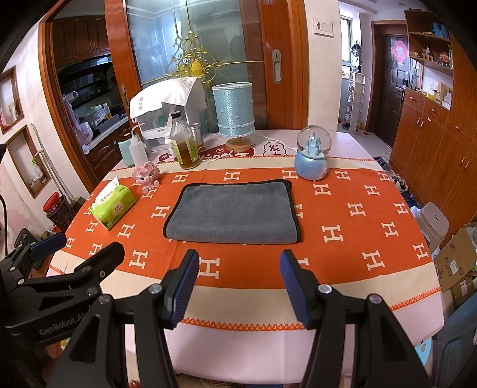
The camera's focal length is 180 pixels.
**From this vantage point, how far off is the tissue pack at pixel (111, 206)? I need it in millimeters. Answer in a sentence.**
The depth of the tissue pack at pixel (111, 206) is 425 mm.

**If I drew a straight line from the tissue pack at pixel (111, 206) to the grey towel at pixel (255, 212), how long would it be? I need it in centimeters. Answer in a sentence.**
A string stretched from the tissue pack at pixel (111, 206) to the grey towel at pixel (255, 212) would measure 39.7 cm.

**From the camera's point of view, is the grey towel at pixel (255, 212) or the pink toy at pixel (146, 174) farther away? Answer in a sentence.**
Measured from the camera, the farther of the pink toy at pixel (146, 174) and the grey towel at pixel (255, 212) is the pink toy.

